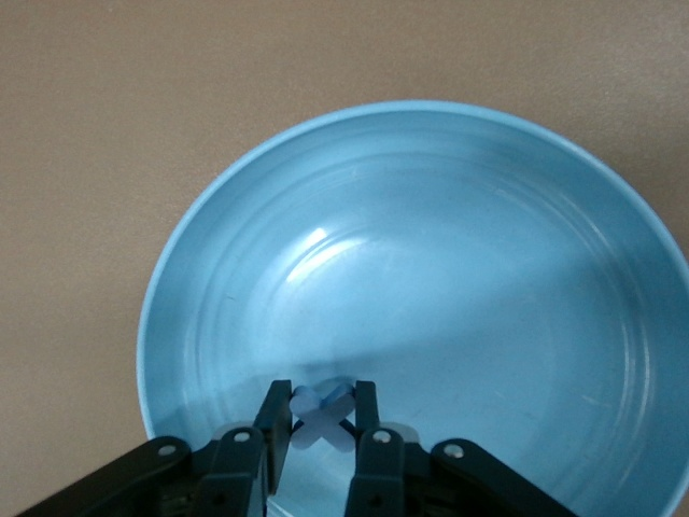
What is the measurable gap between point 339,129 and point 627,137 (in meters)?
0.11

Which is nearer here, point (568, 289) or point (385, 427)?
point (385, 427)

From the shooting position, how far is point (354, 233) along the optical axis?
0.532 feet

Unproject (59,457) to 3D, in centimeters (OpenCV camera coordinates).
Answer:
(-14.0, 9.4, 20.0)

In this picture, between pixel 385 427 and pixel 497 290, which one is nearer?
pixel 385 427

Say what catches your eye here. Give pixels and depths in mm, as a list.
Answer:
- sky blue plate (431, 248): 160 mm

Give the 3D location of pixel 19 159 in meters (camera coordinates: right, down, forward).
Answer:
(-0.141, -0.044, 0.178)

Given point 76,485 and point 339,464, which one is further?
point 339,464

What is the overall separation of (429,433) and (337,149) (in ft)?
0.39

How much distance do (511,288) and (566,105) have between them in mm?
70

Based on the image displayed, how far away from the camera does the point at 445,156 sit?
147 mm

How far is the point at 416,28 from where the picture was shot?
154 mm

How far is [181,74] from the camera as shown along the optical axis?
0.543 ft

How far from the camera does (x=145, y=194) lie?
175 millimetres

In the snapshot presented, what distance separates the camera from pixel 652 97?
14.9cm

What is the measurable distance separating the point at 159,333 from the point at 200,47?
0.369 feet

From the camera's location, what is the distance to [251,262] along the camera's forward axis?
166 millimetres

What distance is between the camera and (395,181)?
155 millimetres
